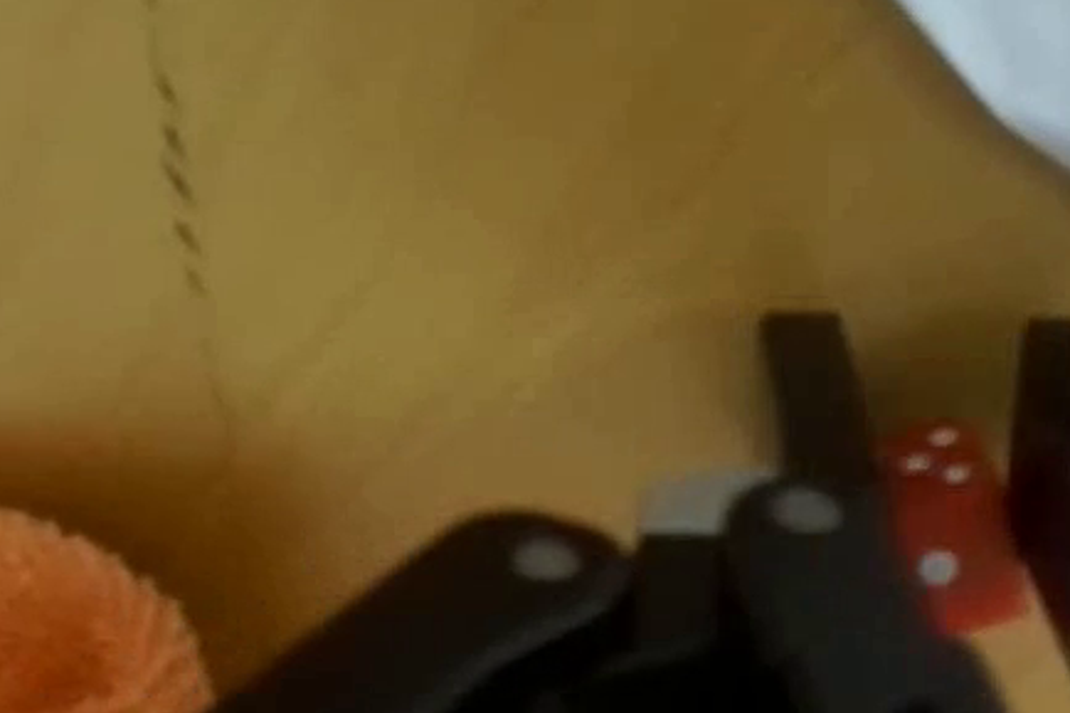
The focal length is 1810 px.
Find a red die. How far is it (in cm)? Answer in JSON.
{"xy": [950, 521], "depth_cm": 17.0}
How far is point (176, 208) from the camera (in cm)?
17.0
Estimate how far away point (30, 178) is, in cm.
16.8
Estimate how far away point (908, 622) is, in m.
0.108
